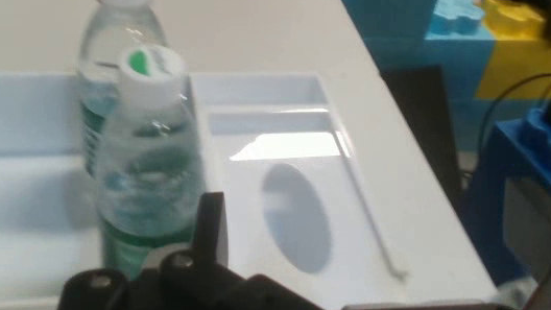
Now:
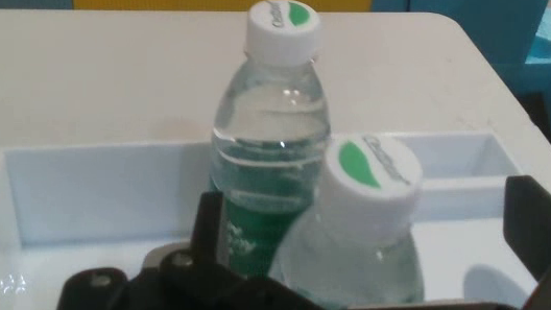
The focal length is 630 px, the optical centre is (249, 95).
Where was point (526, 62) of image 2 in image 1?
[425, 38]
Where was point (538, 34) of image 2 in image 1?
[438, 13]
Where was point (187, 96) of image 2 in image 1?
hidden
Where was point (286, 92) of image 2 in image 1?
[129, 29]
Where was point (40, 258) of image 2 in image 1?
out of view
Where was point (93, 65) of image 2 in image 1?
[11, 20]
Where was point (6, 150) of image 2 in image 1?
out of view
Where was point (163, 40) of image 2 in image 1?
[76, 1]
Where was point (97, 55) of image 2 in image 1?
[15, 12]
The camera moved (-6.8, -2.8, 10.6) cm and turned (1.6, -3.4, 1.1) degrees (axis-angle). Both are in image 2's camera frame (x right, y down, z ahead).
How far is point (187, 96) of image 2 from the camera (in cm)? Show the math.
Match in image 1: hidden, so can't triangulate
Depth by eye ≈ 54.4 cm
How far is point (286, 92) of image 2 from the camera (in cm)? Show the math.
Match in image 1: (129, 29)
Lens distortion: small
Corrected for the turn = (129, 29) rotated by (-1.6, 3.4, -1.1) degrees = (167, 49)
Shift in x = 167 - 286 = -119 px
Pixels from centre = 167 - 249 = -82 px
Depth = (focal length × move right - pixels from centre × move ahead) / shift = (630 × (-6.8) - (-82) × 10.6) / (-119) = (-4284 - (-869.2)) / (-119) = -3414.8 / (-119) = 28.7 cm
